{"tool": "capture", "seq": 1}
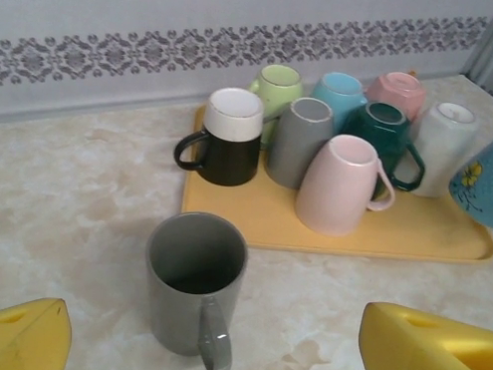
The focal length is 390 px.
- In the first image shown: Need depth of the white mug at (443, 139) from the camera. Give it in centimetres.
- About 49.5 cm from the camera.
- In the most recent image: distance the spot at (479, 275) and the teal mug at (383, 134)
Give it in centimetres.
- approx 19.7 cm
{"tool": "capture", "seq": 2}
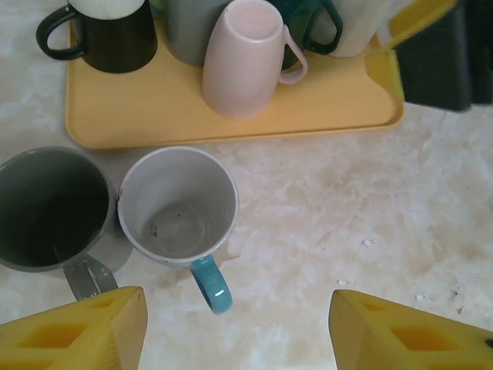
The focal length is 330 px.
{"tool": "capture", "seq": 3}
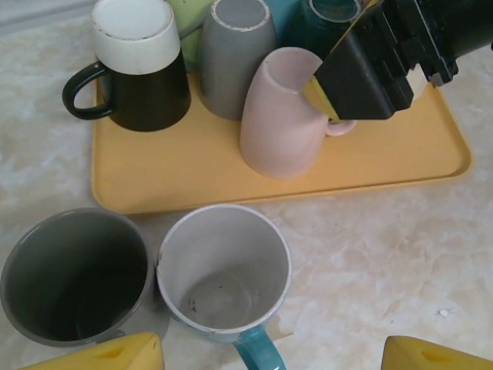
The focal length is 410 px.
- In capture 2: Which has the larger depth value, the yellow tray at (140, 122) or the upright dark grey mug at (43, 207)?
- The yellow tray, it's more distant.
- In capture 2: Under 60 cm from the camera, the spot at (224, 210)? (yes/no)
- yes
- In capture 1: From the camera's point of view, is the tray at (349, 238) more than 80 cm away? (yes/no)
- no
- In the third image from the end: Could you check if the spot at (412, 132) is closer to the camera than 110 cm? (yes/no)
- yes
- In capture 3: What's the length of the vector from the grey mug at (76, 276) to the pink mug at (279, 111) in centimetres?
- Somewhere around 19.7 cm.
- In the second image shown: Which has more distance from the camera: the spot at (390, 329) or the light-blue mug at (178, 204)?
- The light-blue mug at (178, 204).
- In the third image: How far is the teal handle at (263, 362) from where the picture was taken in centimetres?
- It's roughly 23.1 cm from the lens.
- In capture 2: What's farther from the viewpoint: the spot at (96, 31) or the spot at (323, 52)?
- The spot at (323, 52) lies farther out.
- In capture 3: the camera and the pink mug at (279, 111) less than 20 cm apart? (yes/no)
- no
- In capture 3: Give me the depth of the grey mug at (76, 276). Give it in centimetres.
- Around 28.8 cm.
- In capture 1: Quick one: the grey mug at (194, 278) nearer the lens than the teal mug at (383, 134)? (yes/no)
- yes
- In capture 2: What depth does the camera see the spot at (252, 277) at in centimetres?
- Estimated at 31.6 cm.
